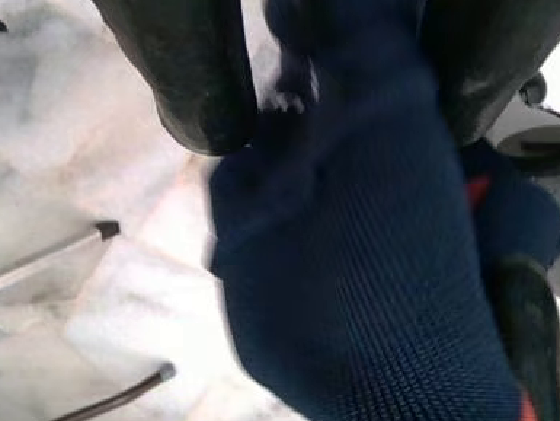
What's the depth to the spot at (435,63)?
Estimated at 0.08 m.
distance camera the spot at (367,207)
Around 0.08 m.
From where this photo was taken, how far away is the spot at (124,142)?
Roughly 0.88 m.
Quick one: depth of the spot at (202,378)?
I'd estimate 1.07 m.
